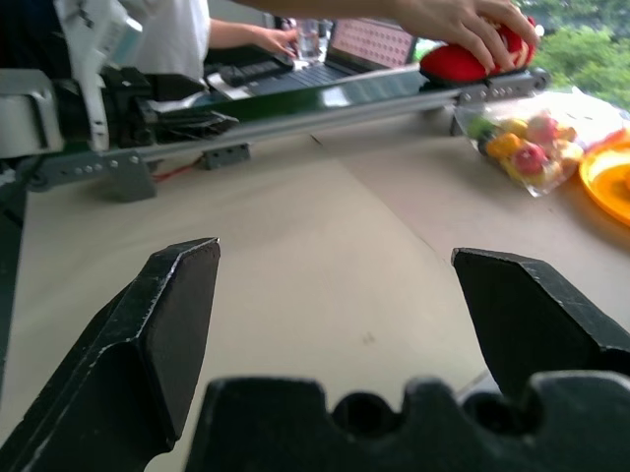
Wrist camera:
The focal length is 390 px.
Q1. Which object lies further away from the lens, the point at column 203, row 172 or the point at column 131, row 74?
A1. The point at column 203, row 172

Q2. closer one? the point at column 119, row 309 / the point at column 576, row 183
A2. The point at column 119, row 309

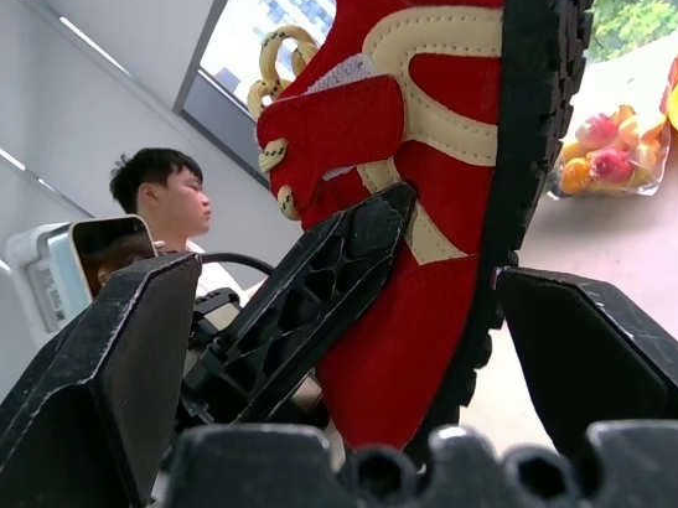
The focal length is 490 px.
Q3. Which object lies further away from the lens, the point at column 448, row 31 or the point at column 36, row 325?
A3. The point at column 36, row 325

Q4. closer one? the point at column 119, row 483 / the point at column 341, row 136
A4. The point at column 119, row 483

